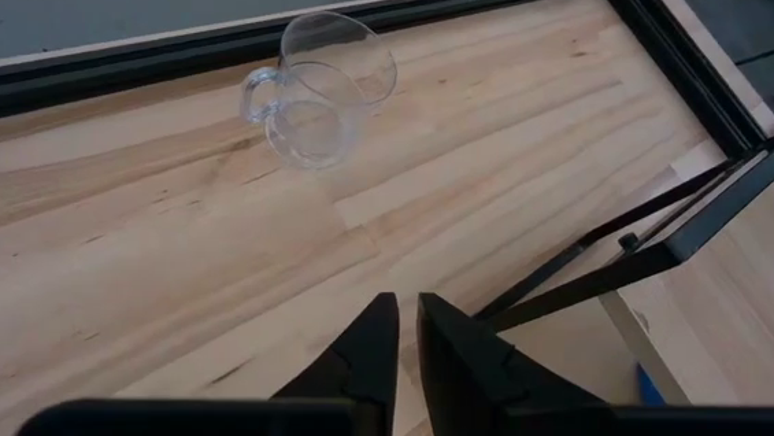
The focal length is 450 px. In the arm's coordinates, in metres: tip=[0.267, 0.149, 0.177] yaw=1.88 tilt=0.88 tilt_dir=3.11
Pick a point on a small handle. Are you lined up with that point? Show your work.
Small handle: at (265, 74)
Going straight down, the gripper lands at: (275, 403)
Gap right in the picture ≈ -0.038 m
Gap up in the picture ≈ 0.166 m
Picture right, in the arm's axes = (cos(yaw), sin(yaw)) = (cos(1.88), sin(1.88)) = (-0.304, 0.953)
Picture up, in the arm's axes = (-sin(yaw), cos(yaw)) = (-0.953, -0.304)
Move = gap right × picture right + gap up × picture up = -0.038 × (-0.304, 0.953) + 0.166 × (-0.953, -0.304) = (-0.147, -0.087) m
New position = tip + move = (0.267, 0.149) + (-0.147, -0.087) = (0.120, 0.062) m
Distance to move = √((-0.147)² + (-0.087)²) = 0.171 m
Lined up (within 0.02 m)? 0.171 ≥ 0.02, so no
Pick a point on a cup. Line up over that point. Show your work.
Cup: at (332, 78)
Going straight down, the gripper lands at: (275, 403)
Gap right in the picture ≈ 0.013 m
Gap up in the picture ≈ 0.225 m
Picture right, in the arm's axes = (cos(yaw), sin(yaw)) = (cos(1.88), sin(1.88)) = (-0.304, 0.953)
Picture up, in the arm's axes = (-sin(yaw), cos(yaw)) = (-0.953, -0.304)
Move = gap right × picture right + gap up × picture up = 0.013 × (-0.304, 0.953) + 0.225 × (-0.953, -0.304) = (-0.218, -0.056) m
New position = tip + move = (0.267, 0.149) + (-0.218, -0.056) = (0.049, 0.093) m
Distance to move = √((-0.218)² + (-0.056)²) = 0.225 m
Lined up to begin with (within 0.02 m)? 0.225 ≥ 0.02, so no
